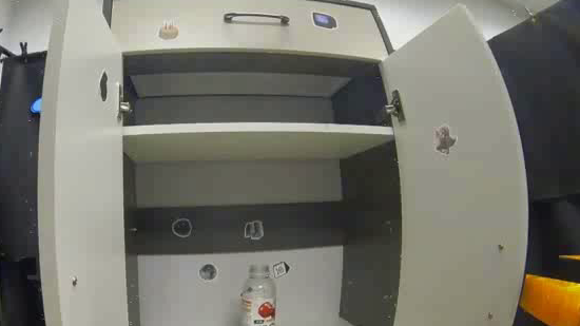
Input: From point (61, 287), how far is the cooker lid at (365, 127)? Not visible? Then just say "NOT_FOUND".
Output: NOT_FOUND
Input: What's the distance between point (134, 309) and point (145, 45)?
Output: about 53.5 centimetres
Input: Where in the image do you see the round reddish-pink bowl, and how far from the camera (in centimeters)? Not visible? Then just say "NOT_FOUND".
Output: NOT_FOUND
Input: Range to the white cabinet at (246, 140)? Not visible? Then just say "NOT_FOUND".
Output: about 56.5 centimetres
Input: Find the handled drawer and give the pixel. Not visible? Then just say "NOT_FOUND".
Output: (254, 18)
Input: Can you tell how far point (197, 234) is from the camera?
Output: about 67.2 centimetres
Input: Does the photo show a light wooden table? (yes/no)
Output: no
